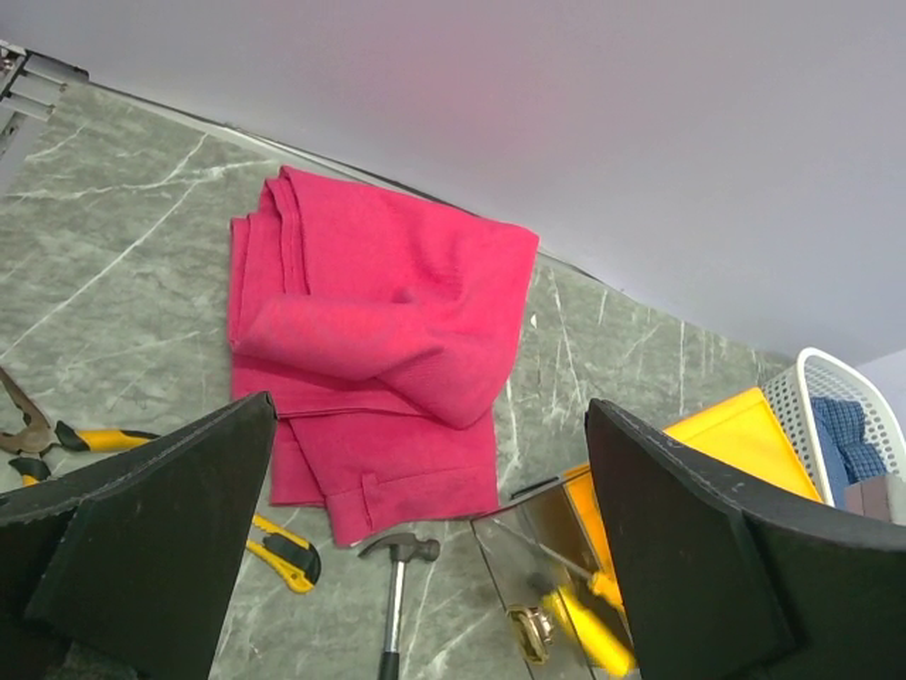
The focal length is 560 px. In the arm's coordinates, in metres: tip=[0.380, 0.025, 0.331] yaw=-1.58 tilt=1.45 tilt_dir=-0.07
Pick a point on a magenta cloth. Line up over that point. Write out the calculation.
Magenta cloth: at (394, 332)
Spot straight below the gripper: (224, 575)
Offset right in the image ≈ 0.075 m
Offset up in the image ≈ 0.175 m
Image right, in the arm's axes = (cos(yaw), sin(yaw)) = (cos(-1.58), sin(-1.58)) = (-0.009, -1.000)
Image up, in the arm's axes = (-sin(yaw), cos(yaw)) = (1.000, -0.009)
Move = offset right · image right + offset up · image up = 0.075 · (-0.009, -1.000) + 0.175 · (1.000, -0.009) = (0.174, -0.077) m
Goal = tip + move = (0.380, 0.025) + (0.174, -0.077) = (0.554, -0.052) m
Length of the move = √(0.174² + (-0.077)²) = 0.190 m
Lined up before moving (within 0.02 m)? 0.190 ≥ 0.02, so no
